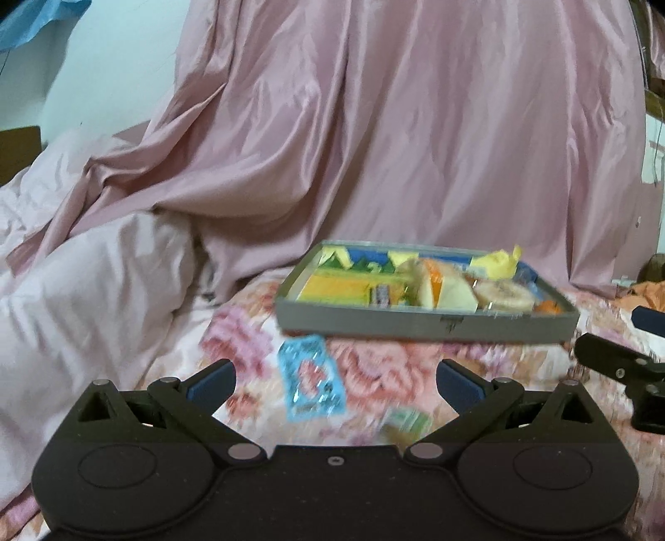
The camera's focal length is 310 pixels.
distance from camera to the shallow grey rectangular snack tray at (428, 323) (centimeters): 30
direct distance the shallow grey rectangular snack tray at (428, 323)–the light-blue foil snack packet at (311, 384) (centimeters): 14
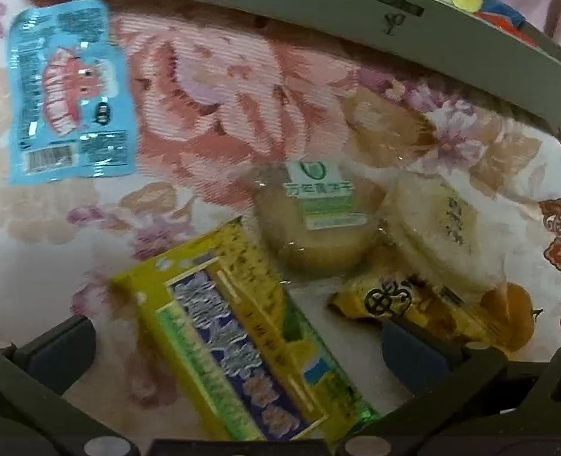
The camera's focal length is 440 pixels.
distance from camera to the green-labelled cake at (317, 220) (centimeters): 19
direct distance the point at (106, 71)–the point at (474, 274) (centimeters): 20
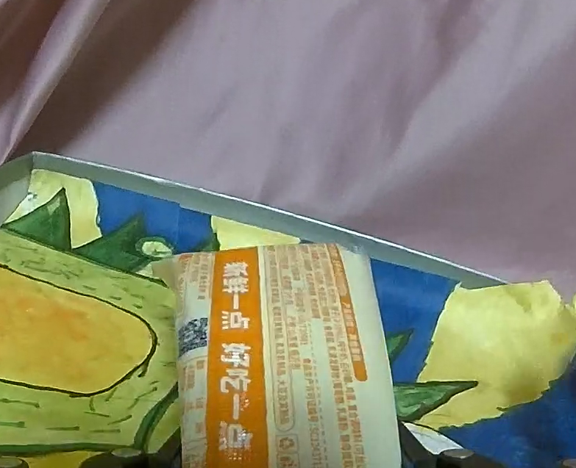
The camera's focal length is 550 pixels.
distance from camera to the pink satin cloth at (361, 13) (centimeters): 37
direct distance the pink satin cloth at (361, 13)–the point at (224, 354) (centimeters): 31
